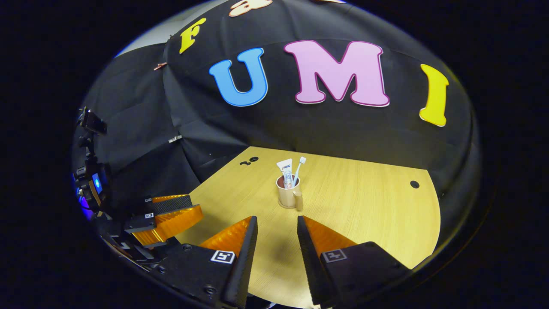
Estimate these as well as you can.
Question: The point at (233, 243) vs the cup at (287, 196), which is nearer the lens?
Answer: the point at (233, 243)

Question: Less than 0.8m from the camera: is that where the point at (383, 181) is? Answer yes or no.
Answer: yes

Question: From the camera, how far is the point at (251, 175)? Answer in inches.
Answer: approximately 26.5in

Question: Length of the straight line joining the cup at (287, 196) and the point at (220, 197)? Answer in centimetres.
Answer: approximately 32.7cm

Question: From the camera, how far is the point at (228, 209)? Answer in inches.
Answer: approximately 19.3in

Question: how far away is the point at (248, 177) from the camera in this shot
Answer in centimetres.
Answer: approximately 66.3cm

